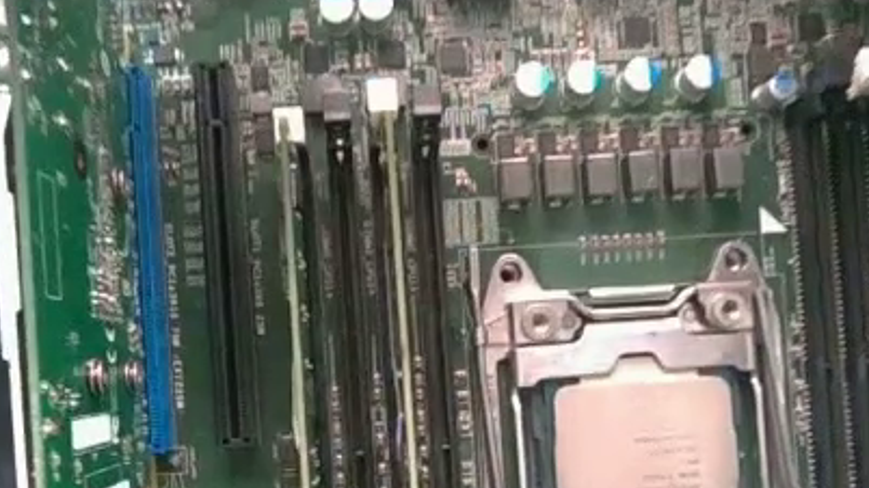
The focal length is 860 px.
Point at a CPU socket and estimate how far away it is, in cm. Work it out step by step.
Pixel: (636, 461)
Endpoints: (481, 470), (793, 444)
Size in pixels = sqrt((793 - 481)**2 + (470 - 444)**2) = 313 px
Actual size ~ 7.6 cm
Distance = focal length * actual size / size in pixels = 860 * 7.6 / 313 = 20.9 cm
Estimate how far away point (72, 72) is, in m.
0.158
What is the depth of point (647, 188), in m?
0.204
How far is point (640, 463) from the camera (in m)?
0.203
